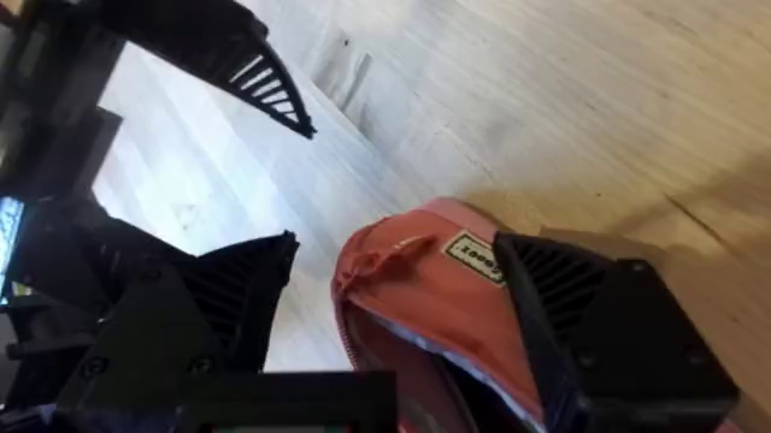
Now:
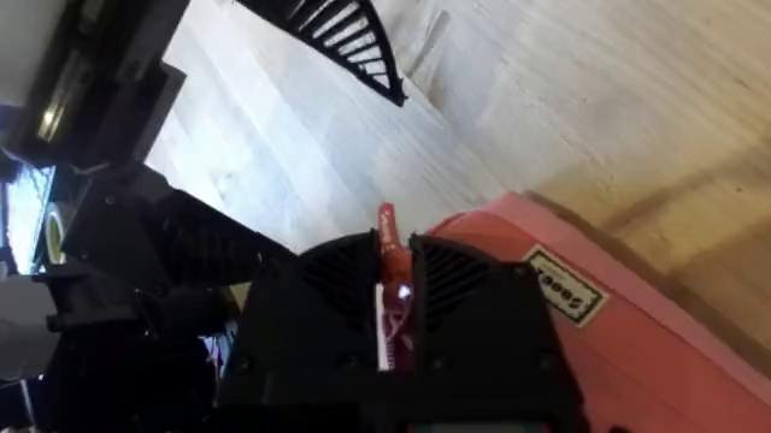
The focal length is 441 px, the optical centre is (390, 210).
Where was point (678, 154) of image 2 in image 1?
[553, 167]
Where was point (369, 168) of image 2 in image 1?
[313, 194]
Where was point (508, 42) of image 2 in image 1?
[420, 80]
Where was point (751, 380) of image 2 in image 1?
hidden
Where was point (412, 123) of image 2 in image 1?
[347, 152]
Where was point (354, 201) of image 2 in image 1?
[301, 225]
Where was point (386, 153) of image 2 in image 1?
[326, 180]
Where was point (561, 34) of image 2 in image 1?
[459, 72]
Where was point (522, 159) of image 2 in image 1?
[436, 178]
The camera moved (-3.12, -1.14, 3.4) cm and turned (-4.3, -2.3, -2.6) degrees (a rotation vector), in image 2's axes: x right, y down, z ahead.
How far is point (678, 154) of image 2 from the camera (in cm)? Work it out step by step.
Same point in image 1: (553, 167)
Lens distortion: small
With the camera's turn undone = (553, 167) rotated by (4.3, 2.3, 2.6) degrees = (578, 140)
Disparity in x = 578 - 678 = -100 px
Pixels from centre = 578 - 390 = 188 px
Depth = (focal length * move right - pixels from centre * move ahead) / disparity = (441 * (-3.12) - 188 * 3.4) / (-100) = (-1375.92 - 639.2) / (-100) = -2015.12 / (-100) = 20.2 cm
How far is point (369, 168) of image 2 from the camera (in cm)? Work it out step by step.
Same point in image 1: (313, 194)
Lens distortion: small
With the camera's turn undone = (313, 194) rotated by (4.3, 2.3, 2.6) degrees = (332, 158)
Disparity in x = 332 - 369 = -37 px
Pixels from centre = 332 - 390 = -58 px
Depth = (focal length * move right - pixels from centre * move ahead) / disparity = (441 * (-3.12) - (-58) * 3.4) / (-37) = (-1375.92 - (-197.2)) / (-37) = -1178.72 / (-37) = 31.9 cm
